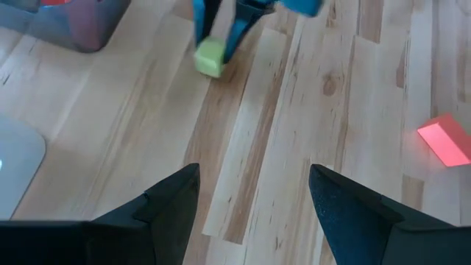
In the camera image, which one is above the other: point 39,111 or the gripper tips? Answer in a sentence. In the camera image, point 39,111 is above the gripper tips.
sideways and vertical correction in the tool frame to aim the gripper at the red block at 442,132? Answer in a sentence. Move the gripper 24.7cm right and 4.3cm down.
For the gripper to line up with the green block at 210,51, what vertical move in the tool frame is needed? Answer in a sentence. Offset is 5.2cm up.
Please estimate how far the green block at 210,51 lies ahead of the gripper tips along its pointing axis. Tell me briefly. Still 18.8cm.
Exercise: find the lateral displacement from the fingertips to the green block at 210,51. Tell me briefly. Looks like 4.2cm left.
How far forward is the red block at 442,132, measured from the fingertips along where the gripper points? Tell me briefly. Approximately 18.3cm.
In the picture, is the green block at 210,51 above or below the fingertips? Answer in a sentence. In the picture, the green block at 210,51 is above the fingertips.
